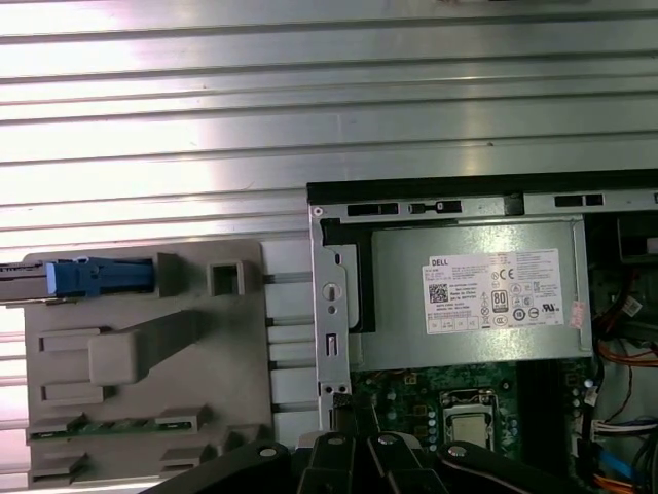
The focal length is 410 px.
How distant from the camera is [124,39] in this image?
1.253 ft

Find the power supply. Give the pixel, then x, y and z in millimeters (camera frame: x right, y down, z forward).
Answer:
[410, 340], at (44, 48, 221)

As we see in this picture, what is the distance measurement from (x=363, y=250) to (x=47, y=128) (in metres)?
0.348

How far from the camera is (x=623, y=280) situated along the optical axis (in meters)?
0.325

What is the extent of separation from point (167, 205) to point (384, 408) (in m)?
0.270

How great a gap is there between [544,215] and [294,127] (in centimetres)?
24.3

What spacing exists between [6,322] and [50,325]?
47mm

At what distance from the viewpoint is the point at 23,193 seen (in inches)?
14.81

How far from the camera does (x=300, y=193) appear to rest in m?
0.382

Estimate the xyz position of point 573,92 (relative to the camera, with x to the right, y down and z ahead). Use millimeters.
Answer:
(238, -156, 392)

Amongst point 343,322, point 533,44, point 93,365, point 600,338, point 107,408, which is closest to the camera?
point 343,322

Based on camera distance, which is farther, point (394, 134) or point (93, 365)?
point (394, 134)

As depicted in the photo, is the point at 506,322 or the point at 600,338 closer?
the point at 506,322

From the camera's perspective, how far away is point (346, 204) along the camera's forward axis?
213 mm

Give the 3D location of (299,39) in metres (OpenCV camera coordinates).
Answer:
(-0.028, -0.203, 0.387)

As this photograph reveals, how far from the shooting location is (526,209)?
21.6 cm

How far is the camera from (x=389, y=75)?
389mm

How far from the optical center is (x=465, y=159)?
388mm
